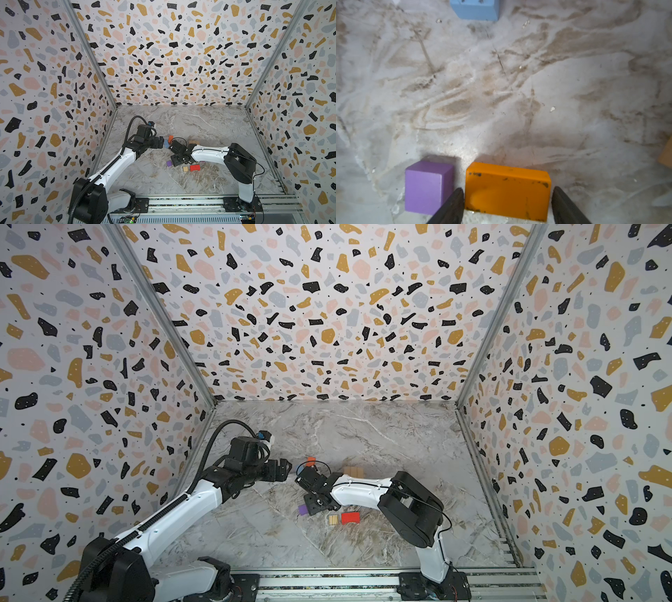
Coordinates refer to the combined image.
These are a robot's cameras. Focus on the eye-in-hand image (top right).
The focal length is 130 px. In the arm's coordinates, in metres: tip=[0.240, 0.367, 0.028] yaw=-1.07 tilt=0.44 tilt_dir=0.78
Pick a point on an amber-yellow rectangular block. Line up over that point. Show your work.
Amber-yellow rectangular block: pixel (506, 177)
Spot straight below the gripper: (507, 194)
Offset right in the image ≈ 0.001 m
Offset up in the image ≈ 0.014 m
Image right, in the arm's axes = (cos(yaw), sin(yaw)) = (cos(-1.07), sin(-1.07)) = (0.480, -0.877)
Image up, in the arm's axes = (-sin(yaw), cos(yaw)) = (0.877, 0.480)
Move = offset right × image right + offset up × image up = 0.001 × (0.480, -0.877) + 0.014 × (0.877, 0.480) = (0.013, 0.006) m
Goal = tip + move = (0.240, 0.367) + (0.013, 0.006) = (0.253, 0.373) m
Length of the move = √(0.013² + 0.006²) = 0.014 m
Lined up before the move (within 0.02 m)? 0.014 < 0.02, so yes
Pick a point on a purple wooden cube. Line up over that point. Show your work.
Purple wooden cube: pixel (426, 186)
Spot straight below the gripper: (507, 194)
Offset right in the image ≈ -0.056 m
Offset up in the image ≈ 0.006 m
Image right, in the arm's axes = (cos(yaw), sin(yaw)) = (cos(-1.07), sin(-1.07)) = (0.480, -0.877)
Image up, in the arm's axes = (-sin(yaw), cos(yaw)) = (0.877, 0.480)
Move = offset right × image right + offset up × image up = -0.056 × (0.480, -0.877) + 0.006 × (0.877, 0.480) = (-0.022, 0.052) m
Goal = tip + move = (0.240, 0.367) + (-0.022, 0.052) = (0.218, 0.419) m
Length of the move = √((-0.022)² + 0.052²) = 0.056 m
Lined up before the move (within 0.02 m)? 0.056 ≥ 0.02, so no
